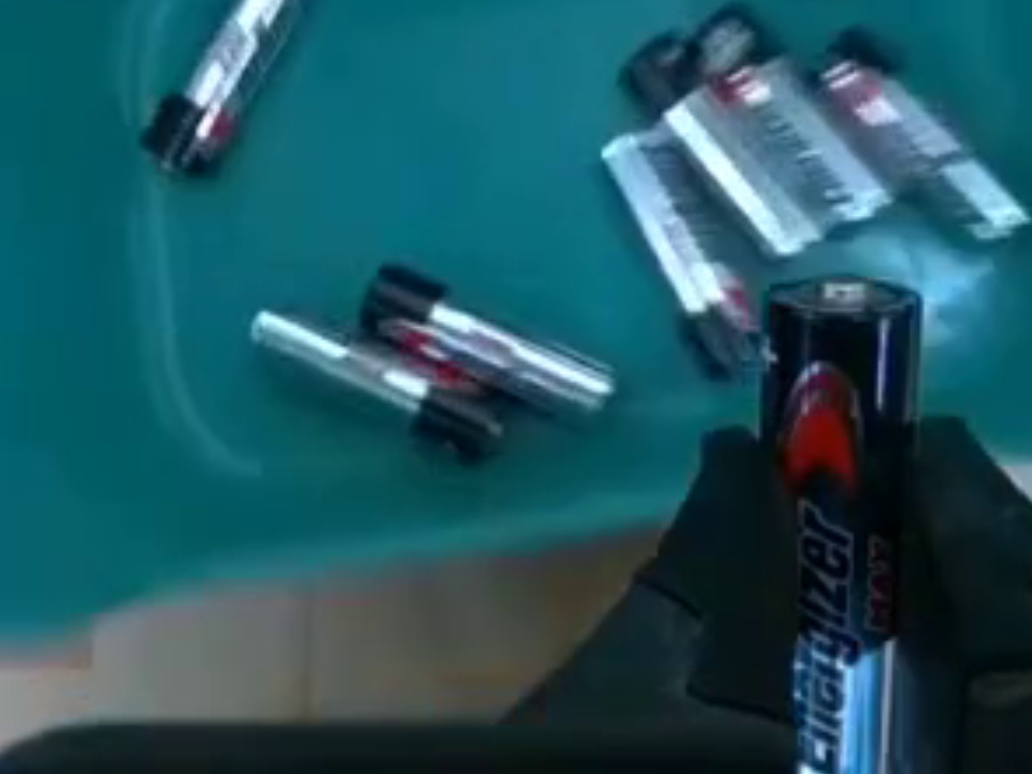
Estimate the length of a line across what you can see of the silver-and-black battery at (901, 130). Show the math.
Real span ≈ 5.0 cm
Edge pixels: (829, 45), (995, 240)
Span in the image = √((995 - 829)² + (240 - 45)²) = 256 px
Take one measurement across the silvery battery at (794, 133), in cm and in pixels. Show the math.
Real span ≈ 5.1 cm
Edge pixels: (708, 19), (862, 223)
Span in the image = √((862 - 708)² + (223 - 19)²) = 256 px
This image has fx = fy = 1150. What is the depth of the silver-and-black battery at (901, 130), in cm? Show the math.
Depth = focal length × real span / span in the image = 1150 × 5.0 / 256 = 22.5 cm
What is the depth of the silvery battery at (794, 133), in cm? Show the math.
Depth = focal length × real span / span in the image = 1150 × 5.1 / 256 = 22.9 cm
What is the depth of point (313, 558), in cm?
19.0
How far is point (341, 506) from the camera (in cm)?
21.9
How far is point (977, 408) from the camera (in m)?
0.208
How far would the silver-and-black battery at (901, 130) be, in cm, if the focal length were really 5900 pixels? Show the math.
Depth = focal length × real span / span in the image = 5900 × 5.0 / 256 = 115.2 cm
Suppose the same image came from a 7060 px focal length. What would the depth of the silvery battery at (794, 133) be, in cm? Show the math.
Depth = focal length × real span / span in the image = 7060 × 5.1 / 256 = 140.6 cm
